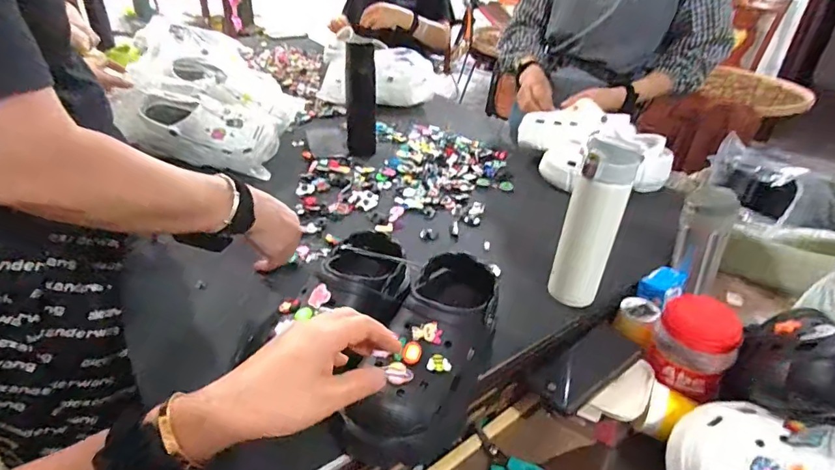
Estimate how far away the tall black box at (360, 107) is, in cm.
102.2
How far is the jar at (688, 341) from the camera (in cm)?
61.0
